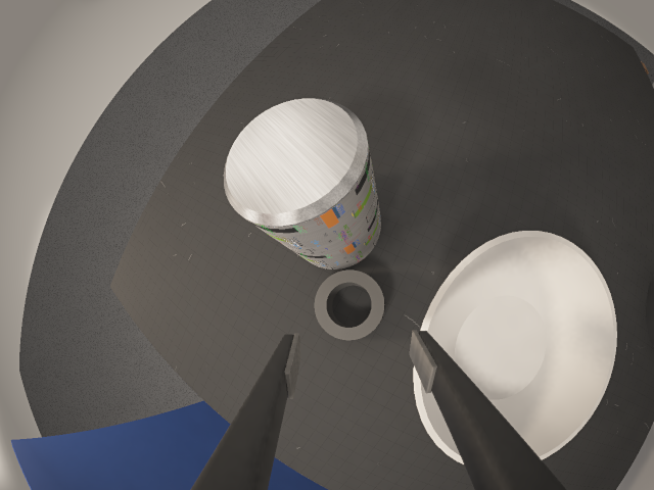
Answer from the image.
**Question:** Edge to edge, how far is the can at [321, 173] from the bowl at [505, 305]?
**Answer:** 0.05 metres

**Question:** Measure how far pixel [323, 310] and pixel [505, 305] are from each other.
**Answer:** 0.14 metres

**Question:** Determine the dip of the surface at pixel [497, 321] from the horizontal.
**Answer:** 0 degrees

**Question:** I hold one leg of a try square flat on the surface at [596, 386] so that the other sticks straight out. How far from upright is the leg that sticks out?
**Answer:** 66 degrees

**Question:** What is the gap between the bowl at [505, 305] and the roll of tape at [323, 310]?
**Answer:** 0.04 metres

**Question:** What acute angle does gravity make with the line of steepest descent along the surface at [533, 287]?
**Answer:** 35 degrees

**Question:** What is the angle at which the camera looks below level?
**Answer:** 69 degrees

